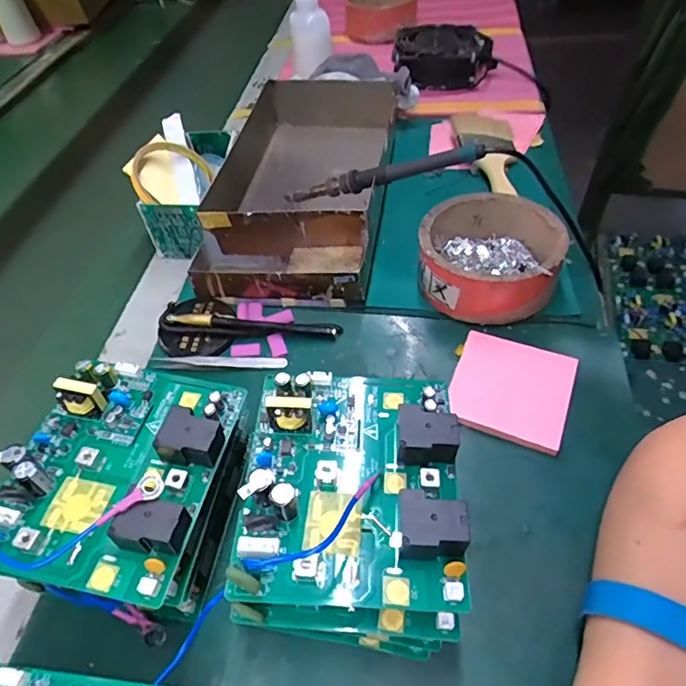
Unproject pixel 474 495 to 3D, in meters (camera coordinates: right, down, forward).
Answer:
(0.089, 0.103, 0.339)

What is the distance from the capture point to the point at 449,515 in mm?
238

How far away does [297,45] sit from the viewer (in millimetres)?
702

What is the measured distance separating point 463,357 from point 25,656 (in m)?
0.352

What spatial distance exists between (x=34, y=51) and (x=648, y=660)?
1.283 meters

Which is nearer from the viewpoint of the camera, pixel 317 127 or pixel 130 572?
pixel 130 572

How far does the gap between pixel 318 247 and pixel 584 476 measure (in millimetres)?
287

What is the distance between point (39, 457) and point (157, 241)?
0.908ft

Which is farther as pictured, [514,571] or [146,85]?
[146,85]

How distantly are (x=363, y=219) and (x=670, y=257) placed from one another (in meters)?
0.913

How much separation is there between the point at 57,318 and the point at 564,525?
47.7 centimetres

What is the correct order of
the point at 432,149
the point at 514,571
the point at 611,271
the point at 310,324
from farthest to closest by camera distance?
1. the point at 611,271
2. the point at 432,149
3. the point at 310,324
4. the point at 514,571

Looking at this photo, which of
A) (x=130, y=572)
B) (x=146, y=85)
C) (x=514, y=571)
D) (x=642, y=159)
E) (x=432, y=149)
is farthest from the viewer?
(x=642, y=159)

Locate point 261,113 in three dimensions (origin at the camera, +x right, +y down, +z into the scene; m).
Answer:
(-0.098, -0.276, 0.603)

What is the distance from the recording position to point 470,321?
0.432 meters

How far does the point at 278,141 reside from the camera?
62.8 cm

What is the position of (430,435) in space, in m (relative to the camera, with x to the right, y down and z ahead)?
(0.046, 0.049, 0.266)

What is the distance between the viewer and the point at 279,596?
0.237 metres

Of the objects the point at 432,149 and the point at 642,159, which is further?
the point at 642,159

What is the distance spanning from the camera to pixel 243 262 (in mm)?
493

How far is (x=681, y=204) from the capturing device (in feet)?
3.609

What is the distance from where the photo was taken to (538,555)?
31.2cm

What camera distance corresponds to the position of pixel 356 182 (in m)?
0.477
